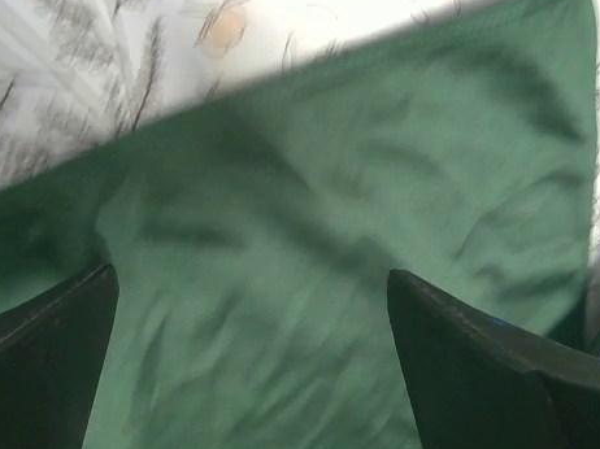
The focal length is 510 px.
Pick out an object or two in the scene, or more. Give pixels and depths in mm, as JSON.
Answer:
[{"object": "cloth", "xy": [343, 216], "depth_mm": 184}]

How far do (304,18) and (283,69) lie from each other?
1.5 cm

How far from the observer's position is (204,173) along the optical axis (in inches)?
6.05

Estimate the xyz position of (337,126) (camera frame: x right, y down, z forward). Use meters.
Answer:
(0.012, -0.032, 0.167)

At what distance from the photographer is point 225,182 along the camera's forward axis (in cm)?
15.8

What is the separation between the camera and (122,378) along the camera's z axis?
0.564 ft

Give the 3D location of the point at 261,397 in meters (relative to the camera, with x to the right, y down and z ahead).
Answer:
(-0.016, 0.070, 0.205)

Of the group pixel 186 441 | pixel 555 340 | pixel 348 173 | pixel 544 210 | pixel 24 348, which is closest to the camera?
pixel 24 348

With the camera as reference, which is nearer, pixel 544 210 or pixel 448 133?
pixel 448 133

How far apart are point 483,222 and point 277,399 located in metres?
0.112

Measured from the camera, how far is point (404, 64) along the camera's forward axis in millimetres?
169

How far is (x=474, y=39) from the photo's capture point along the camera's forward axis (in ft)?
0.580

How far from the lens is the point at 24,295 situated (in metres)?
0.144

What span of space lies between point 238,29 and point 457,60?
0.080 metres

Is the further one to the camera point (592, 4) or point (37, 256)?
point (592, 4)

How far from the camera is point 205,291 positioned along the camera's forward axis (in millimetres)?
172

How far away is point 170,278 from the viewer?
0.538 ft

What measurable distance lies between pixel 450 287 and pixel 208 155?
128 millimetres
